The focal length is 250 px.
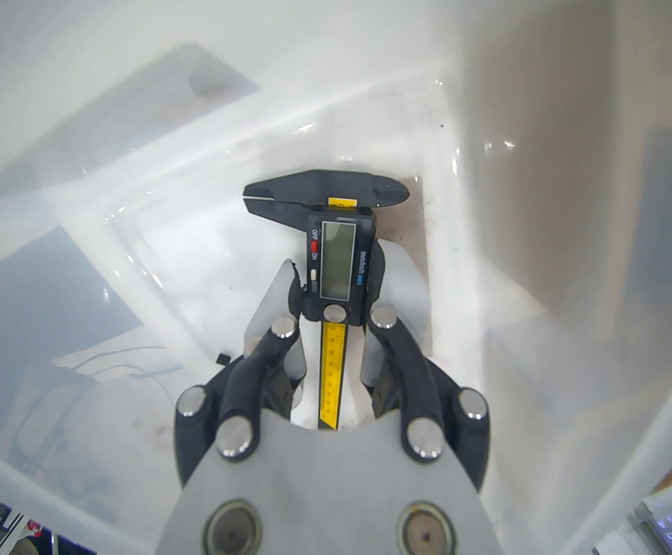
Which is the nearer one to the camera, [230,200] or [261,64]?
[261,64]

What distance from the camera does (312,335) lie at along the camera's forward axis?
15.5 cm

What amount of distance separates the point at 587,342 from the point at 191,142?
16.6 centimetres

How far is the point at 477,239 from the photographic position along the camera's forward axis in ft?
0.417

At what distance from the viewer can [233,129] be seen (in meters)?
0.103

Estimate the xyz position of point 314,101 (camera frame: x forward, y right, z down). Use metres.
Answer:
(0.099, -0.008, -0.067)

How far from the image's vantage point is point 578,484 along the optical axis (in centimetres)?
9.6

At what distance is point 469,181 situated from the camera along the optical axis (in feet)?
0.374

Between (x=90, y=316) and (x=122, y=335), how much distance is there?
0.021m

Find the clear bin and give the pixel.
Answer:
(499, 157)

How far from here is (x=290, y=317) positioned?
9.2 cm

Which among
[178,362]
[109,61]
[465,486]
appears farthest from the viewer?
[178,362]

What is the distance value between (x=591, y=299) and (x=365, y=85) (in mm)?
108

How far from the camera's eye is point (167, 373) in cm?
17.1

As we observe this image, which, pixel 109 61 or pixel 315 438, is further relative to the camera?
pixel 109 61

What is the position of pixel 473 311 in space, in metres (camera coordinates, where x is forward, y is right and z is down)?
(0.151, 0.085, 0.027)

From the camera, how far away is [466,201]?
0.391ft

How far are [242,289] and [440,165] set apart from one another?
119 mm
